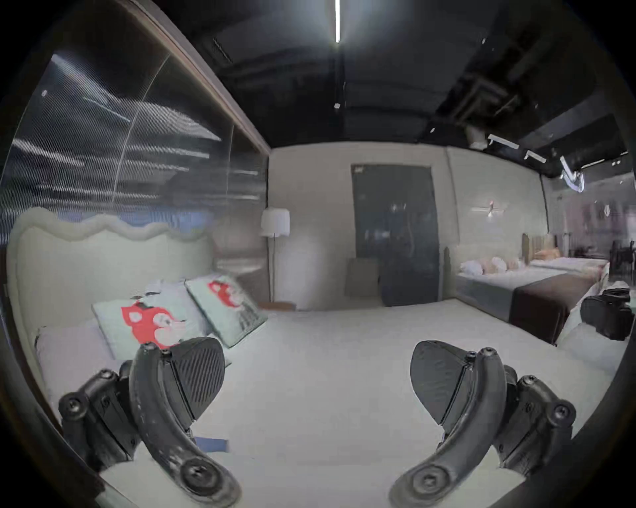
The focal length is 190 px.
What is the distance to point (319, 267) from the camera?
2.873 m

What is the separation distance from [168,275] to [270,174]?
2.516 m

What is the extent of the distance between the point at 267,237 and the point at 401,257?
2.153 metres

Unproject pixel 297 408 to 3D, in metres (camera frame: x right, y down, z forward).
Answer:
(-0.060, 0.441, 0.414)

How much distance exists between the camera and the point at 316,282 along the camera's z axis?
2872 millimetres

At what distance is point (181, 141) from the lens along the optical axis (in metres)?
1.008

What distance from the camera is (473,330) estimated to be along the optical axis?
70.7cm

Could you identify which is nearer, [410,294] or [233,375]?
[233,375]

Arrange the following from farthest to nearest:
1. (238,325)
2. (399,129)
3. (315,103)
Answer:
(315,103), (399,129), (238,325)

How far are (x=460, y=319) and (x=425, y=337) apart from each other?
0.345 meters

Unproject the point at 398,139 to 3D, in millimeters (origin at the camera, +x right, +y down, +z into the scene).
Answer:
(1372, -1960, 2658)

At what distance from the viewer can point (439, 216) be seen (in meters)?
2.737

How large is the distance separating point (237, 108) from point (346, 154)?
185.4 cm

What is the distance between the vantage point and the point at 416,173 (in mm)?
2751

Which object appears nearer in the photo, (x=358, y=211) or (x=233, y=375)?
(x=233, y=375)

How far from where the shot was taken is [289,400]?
45.1 centimetres

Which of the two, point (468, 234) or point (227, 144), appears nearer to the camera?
point (227, 144)

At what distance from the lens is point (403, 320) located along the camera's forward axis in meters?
1.014

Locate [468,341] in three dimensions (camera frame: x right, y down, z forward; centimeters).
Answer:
(69.3, 40.6, 62.8)

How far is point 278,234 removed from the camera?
223.8 cm

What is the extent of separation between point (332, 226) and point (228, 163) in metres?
1.731

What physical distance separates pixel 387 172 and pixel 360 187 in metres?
0.541

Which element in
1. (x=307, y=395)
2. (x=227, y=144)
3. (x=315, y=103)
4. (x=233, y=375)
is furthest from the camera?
(x=315, y=103)
